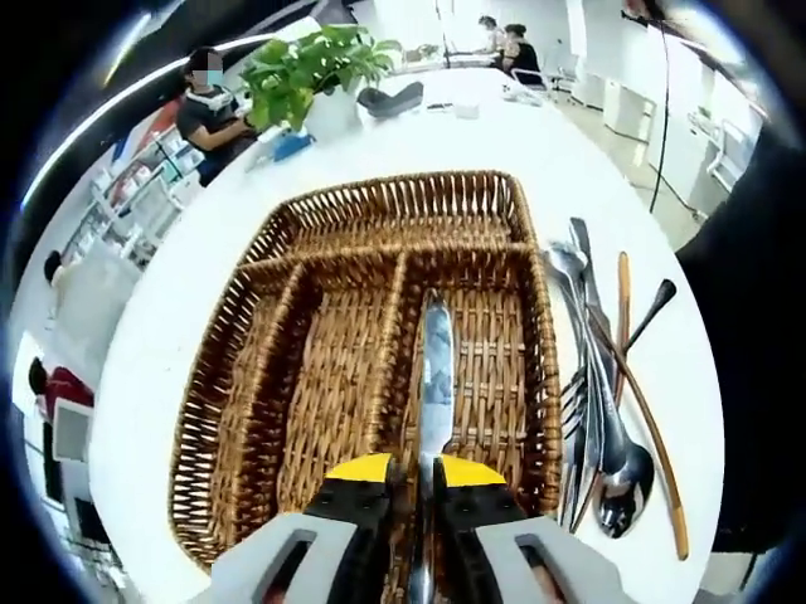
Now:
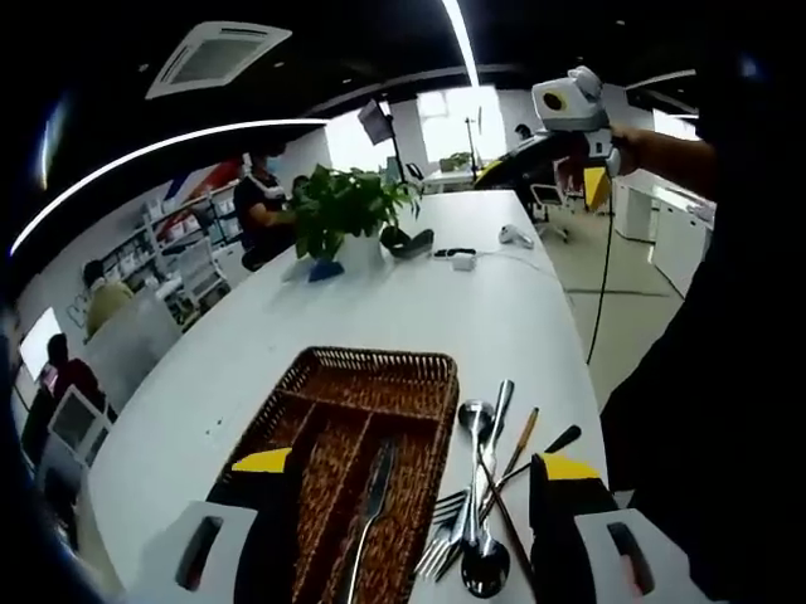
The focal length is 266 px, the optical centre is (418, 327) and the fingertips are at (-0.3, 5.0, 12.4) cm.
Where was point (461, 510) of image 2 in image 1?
[588, 404]
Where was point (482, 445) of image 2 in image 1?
[581, 292]
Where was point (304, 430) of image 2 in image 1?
[287, 311]
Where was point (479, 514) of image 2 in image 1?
[613, 405]
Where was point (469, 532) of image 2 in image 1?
[608, 442]
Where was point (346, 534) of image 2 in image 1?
[398, 489]
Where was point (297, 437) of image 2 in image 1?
[278, 324]
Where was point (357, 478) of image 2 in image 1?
[397, 378]
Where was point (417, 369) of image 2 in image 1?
[455, 195]
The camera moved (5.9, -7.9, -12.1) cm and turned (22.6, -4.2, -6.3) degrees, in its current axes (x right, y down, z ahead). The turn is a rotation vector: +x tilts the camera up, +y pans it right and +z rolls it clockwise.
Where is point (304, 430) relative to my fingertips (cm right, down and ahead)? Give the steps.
Match in image 1: (287, 311)
Lens distortion: too large to triangulate
Estimated depth ≈ 29.2 cm
Right of the camera ≈ -14.2 cm
Down from the camera ≈ 12.8 cm
Offset = (right, down, depth) - fingertips = (-14.2, 12.8, 29.2) - (-0.3, 5.0, 12.4) = (-13.9, 7.8, 16.8) cm
Between the fingers? no
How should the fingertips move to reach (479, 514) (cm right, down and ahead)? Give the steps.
Match in image 1: (613, 405)
Lens distortion: too large to triangulate
Estimated depth ≈ 21.3 cm
Right of the camera ≈ 6.0 cm
Down from the camera ≈ 18.5 cm
Offset = (right, down, depth) - fingertips = (6.0, 18.5, 21.3) - (-0.3, 5.0, 12.4) = (6.3, 13.5, 8.9) cm
Between the fingers? no
